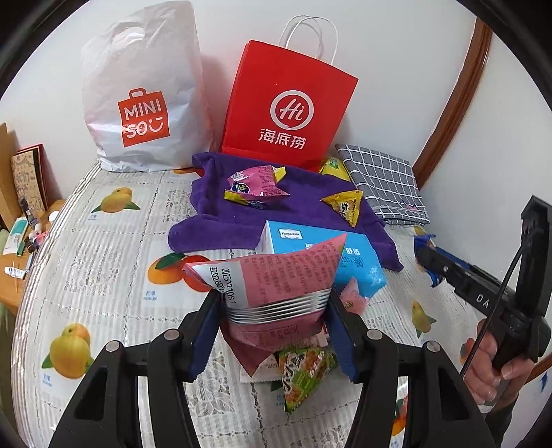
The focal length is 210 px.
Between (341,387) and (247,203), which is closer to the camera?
(341,387)

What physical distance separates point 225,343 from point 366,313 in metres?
0.196

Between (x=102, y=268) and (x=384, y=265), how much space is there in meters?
0.437

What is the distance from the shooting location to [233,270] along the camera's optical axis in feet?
0.328

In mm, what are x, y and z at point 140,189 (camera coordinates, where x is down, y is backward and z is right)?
(-85, -304, -226)

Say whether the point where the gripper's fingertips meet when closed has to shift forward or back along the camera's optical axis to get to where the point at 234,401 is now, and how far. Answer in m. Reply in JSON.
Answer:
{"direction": "forward", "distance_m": 0.019}

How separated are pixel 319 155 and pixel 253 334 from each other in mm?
430

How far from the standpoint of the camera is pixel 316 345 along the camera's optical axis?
0.193 metres

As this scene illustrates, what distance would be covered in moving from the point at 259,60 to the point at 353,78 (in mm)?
187

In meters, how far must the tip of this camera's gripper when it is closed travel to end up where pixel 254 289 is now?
0.039

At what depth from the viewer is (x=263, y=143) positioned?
395 mm

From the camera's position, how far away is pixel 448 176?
0.540 m

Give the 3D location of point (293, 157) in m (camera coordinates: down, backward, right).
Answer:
(-0.175, -0.427, 0.045)

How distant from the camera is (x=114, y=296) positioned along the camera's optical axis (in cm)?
17.9

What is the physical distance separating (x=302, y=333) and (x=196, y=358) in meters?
0.051

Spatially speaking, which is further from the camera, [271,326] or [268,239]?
[268,239]

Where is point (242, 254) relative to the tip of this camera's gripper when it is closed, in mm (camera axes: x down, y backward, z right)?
(-14, -147, -40)

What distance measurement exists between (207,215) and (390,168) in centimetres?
57.7

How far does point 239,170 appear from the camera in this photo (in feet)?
1.321

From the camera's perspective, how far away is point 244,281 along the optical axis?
0.317ft

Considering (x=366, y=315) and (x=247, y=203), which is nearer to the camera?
(x=366, y=315)

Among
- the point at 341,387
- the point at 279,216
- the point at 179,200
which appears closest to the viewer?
the point at 341,387

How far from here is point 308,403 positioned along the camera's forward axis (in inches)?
6.43

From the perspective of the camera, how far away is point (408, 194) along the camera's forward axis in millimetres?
571

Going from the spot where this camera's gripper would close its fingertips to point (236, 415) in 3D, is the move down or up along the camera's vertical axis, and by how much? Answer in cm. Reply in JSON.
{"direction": "down", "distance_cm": 12.4}

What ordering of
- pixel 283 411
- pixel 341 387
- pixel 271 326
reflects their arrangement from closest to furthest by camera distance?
pixel 271 326, pixel 283 411, pixel 341 387

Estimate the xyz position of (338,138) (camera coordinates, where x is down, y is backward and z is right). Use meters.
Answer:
(-0.284, -0.527, 0.186)
